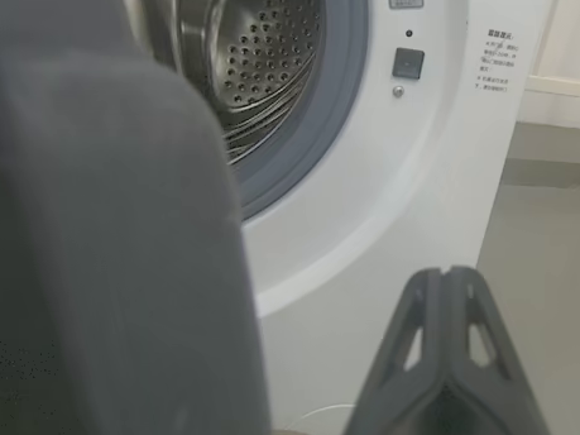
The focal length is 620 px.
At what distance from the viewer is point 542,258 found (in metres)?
1.08

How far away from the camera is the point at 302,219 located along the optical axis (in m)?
0.50

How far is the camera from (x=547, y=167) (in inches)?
52.10

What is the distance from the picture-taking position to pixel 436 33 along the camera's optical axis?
1.407 feet

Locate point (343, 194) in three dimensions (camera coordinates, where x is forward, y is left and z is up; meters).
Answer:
(0.492, -0.040, 0.016)

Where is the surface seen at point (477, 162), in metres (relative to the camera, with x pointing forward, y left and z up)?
(0.471, -0.143, 0.041)

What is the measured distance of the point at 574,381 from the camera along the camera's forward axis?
0.81m

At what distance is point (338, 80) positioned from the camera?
17.31 inches

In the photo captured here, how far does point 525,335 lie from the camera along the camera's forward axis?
2.918 feet

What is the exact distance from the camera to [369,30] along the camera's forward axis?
1.405ft

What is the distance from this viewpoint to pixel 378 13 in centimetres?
41.9

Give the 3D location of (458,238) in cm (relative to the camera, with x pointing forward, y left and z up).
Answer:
(50.8, -13.7, -2.0)
